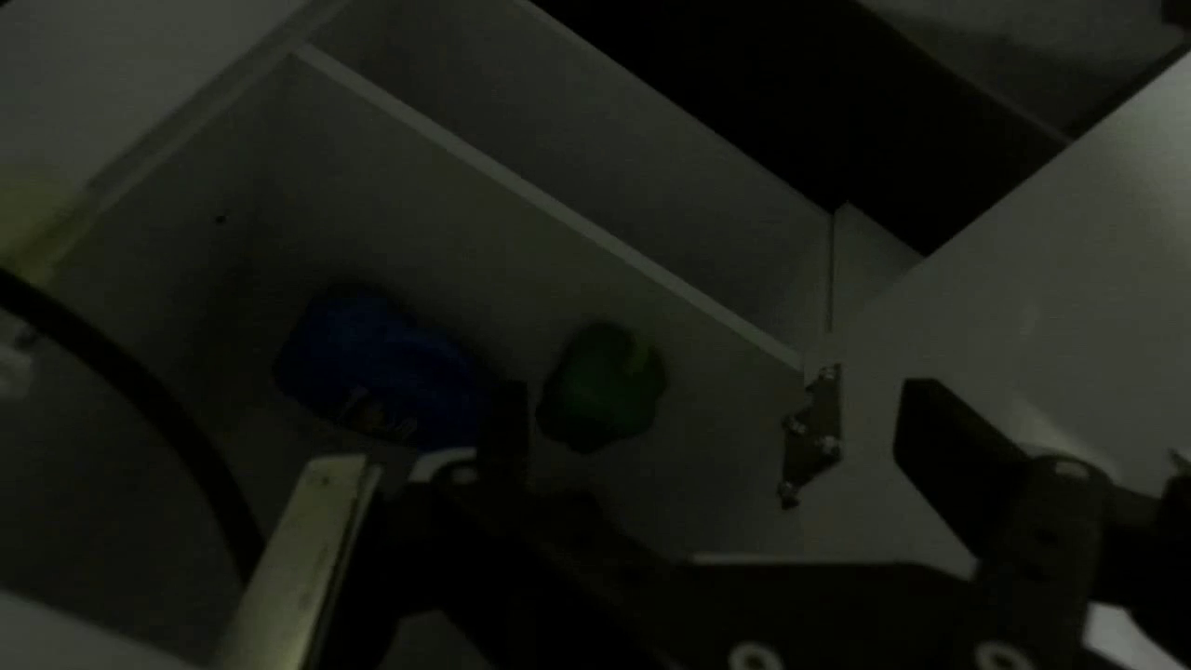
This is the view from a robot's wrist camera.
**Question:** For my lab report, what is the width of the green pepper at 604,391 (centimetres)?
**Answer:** 4.8cm

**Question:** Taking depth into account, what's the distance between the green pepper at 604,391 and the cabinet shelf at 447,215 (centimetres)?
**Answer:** I'd say 9.6cm.

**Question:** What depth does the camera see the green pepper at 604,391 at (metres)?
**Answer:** 0.285m or so.

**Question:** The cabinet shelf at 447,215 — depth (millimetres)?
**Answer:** 270mm.

